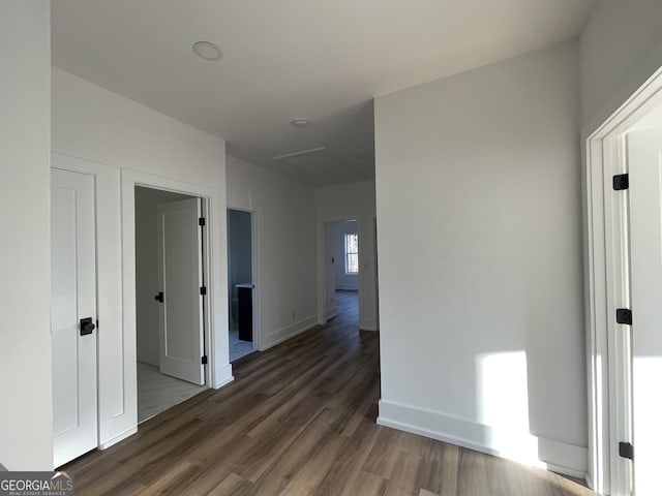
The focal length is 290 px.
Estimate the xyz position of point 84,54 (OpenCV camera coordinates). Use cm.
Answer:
(-156, -123, 180)

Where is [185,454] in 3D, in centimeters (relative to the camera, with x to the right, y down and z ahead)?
(-103, 147, 203)

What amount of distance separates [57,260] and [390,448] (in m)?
2.65

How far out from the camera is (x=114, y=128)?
2242 mm

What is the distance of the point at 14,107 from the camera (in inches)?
32.5

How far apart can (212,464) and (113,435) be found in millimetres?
906

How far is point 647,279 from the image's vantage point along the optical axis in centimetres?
148

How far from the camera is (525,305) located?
6.17 ft

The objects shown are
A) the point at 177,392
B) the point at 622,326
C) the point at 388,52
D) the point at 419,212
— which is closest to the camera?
the point at 622,326

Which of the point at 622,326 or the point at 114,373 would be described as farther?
the point at 114,373

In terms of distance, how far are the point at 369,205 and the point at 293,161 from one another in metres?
1.73

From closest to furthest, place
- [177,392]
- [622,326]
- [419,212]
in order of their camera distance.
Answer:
[622,326] → [419,212] → [177,392]

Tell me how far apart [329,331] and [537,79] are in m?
4.40

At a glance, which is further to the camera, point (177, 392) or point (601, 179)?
point (177, 392)

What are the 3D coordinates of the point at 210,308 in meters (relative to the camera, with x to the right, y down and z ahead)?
(-1.29, 0.65, 3.05)

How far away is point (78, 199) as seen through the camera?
204 cm

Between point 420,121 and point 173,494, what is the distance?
2968 millimetres

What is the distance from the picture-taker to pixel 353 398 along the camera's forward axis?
9.05 ft

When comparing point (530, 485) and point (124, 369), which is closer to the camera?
point (530, 485)

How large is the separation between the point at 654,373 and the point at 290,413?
2420 millimetres

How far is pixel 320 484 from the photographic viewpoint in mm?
1736

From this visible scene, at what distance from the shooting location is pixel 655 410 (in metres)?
1.47

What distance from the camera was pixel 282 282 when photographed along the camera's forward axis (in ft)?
15.5
